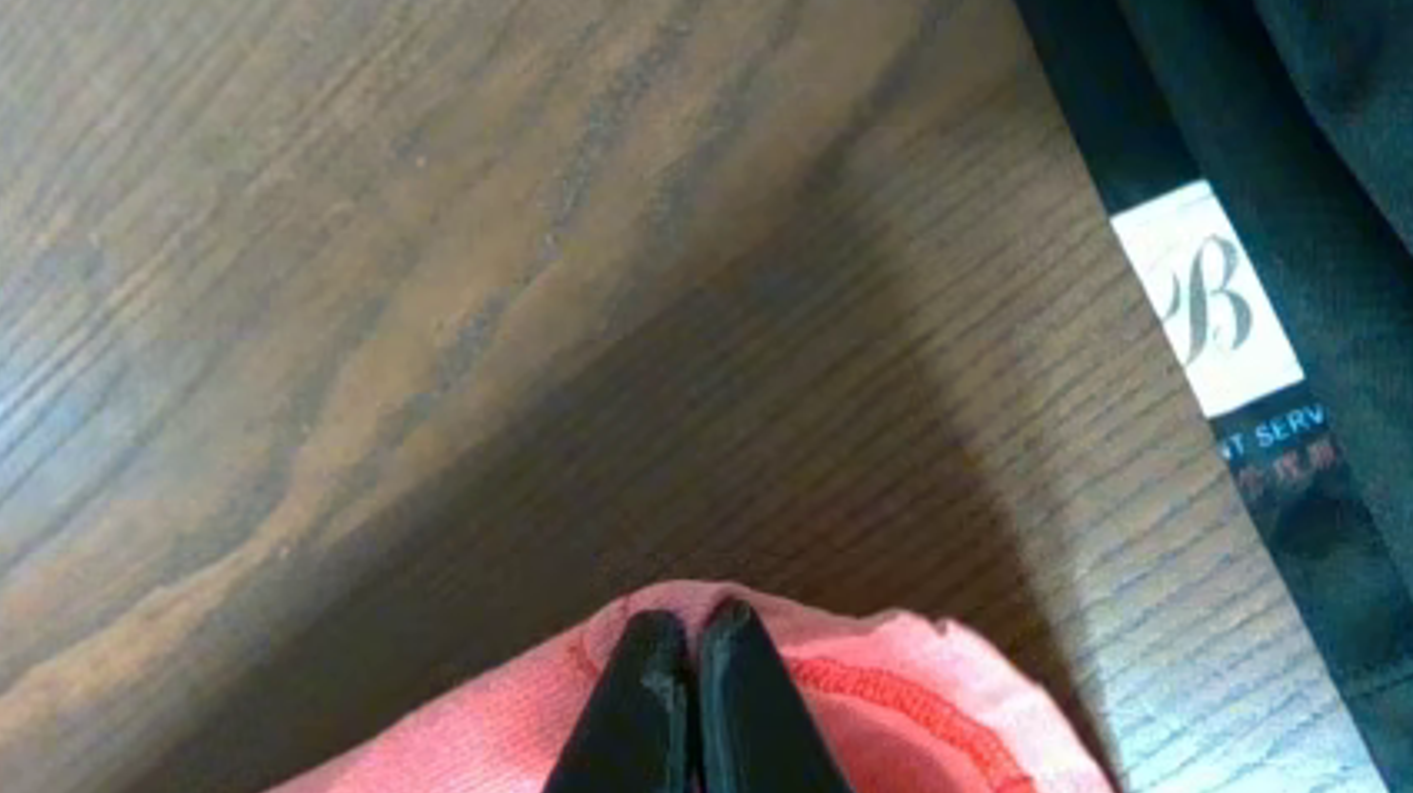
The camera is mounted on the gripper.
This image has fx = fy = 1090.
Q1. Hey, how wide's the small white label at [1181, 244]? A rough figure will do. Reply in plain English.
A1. 16 mm, roughly.

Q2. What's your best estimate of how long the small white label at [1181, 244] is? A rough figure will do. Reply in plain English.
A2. It's 36 mm long.

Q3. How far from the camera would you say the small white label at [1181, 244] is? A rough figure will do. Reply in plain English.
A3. It's 179 mm away.

